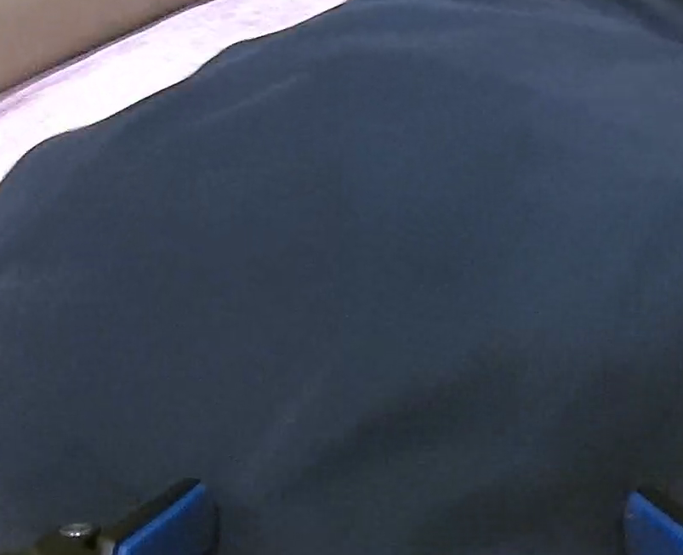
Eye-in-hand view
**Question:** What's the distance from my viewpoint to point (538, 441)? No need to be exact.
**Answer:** 13 cm.

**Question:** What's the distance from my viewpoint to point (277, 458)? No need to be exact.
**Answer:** 14 cm.

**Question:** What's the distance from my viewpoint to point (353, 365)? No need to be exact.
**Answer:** 15 cm.

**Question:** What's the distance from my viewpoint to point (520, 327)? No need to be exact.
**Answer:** 15 cm.

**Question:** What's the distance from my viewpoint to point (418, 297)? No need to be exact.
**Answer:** 17 cm.

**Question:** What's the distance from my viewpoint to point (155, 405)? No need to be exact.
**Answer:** 16 cm.

